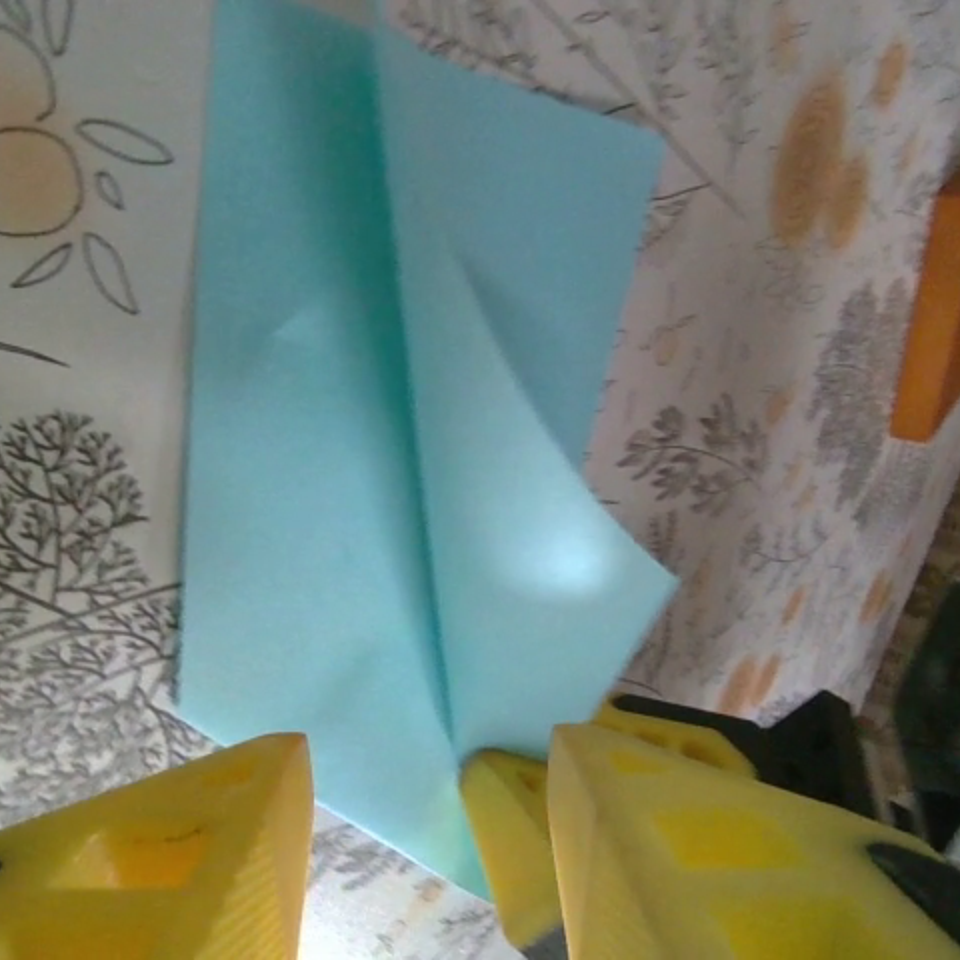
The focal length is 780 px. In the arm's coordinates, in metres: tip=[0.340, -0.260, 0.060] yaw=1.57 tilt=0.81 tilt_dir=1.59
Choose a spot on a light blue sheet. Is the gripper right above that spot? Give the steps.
Light blue sheet: pixel (417, 595)
Going straight down, the gripper lands at: (229, 627)
Offset right in the picture ≈ 0.039 m
Offset up in the picture ≈ -0.012 m, after correcting for the viewing angle (in raw pixels, the point is above the landing spot)
Picture right, in the arm's axes = (cos(yaw), sin(yaw)) = (cos(1.57), sin(1.57)) = (0.001, 1.000)
Picture up, in the arm's axes = (-sin(yaw), cos(yaw)) = (-1.000, 0.001)
Move = offset right × picture right + offset up × picture up = 0.039 × (0.001, 1.000) + (-0.012) × (-1.000, 0.001) = (0.012, 0.039) m
Goal = tip + move = (0.340, -0.260) + (0.012, 0.039) = (0.352, -0.221) m
Length of the move = √(0.012² + 0.039²) = 0.041 m
Lined up (within 0.02 m)? 0.041 ≥ 0.02, so no
